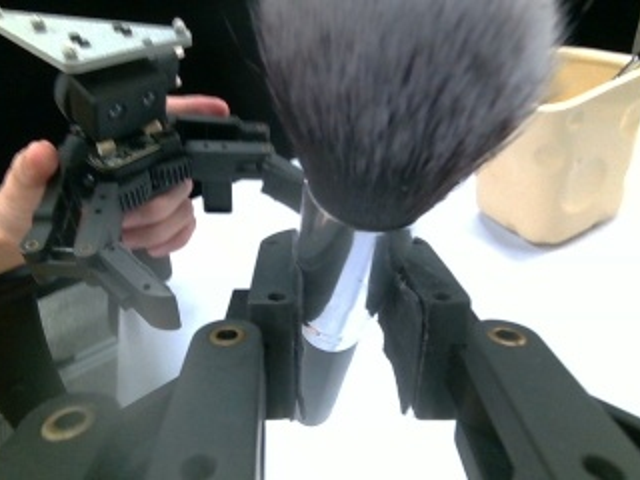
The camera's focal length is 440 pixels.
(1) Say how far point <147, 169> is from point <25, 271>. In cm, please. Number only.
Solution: 21.0
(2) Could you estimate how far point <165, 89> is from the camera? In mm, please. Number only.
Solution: 221
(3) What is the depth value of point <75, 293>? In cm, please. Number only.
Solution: 159.7
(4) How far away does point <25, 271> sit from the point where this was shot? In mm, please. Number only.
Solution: 350
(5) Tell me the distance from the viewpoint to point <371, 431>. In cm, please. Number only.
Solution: 24.0
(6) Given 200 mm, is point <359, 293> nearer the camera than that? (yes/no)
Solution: yes
